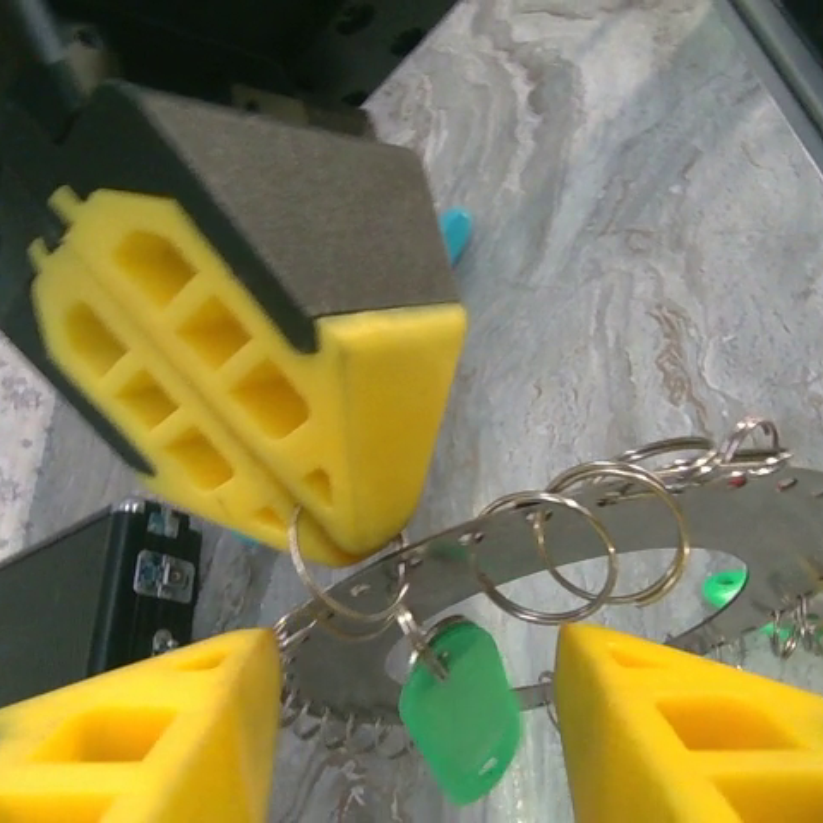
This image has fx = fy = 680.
Pointing the fingers straight at the green key at <462, 700> calls for a shift of 0.8 cm to the right and 2.3 cm down.
Only counting the approach direction, the green key at <462, 700> is forward of the fingertip plane by 1.5 cm.
